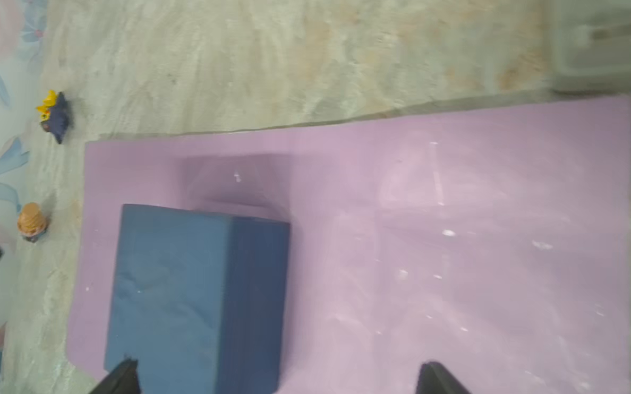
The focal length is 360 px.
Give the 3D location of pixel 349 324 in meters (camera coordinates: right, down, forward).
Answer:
(0.023, 0.086, 0.270)

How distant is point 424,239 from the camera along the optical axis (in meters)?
0.25

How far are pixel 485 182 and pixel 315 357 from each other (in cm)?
17.1

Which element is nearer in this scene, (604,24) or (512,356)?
(604,24)

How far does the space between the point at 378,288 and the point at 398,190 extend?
2.59 inches

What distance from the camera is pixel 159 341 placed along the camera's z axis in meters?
0.27

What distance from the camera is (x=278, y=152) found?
12.48 inches

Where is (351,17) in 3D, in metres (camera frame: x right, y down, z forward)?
(0.029, -0.139, 0.293)

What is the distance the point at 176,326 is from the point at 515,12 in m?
0.30

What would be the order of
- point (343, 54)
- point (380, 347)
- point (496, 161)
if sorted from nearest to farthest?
point (496, 161)
point (380, 347)
point (343, 54)

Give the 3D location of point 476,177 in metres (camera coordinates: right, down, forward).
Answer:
(0.101, -0.012, 0.237)

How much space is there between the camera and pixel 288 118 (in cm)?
31.6

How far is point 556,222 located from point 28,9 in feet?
2.88

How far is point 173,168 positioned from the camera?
1.280 feet

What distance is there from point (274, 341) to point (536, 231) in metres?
0.19

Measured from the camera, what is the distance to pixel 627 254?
0.659ft

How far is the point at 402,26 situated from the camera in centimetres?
27.0

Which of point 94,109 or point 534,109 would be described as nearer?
point 534,109

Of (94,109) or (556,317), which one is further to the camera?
(94,109)

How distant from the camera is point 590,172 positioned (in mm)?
210

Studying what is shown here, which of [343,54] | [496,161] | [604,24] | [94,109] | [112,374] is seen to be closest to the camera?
[112,374]

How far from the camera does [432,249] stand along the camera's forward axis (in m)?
0.25

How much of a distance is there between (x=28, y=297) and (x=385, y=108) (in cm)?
63.9
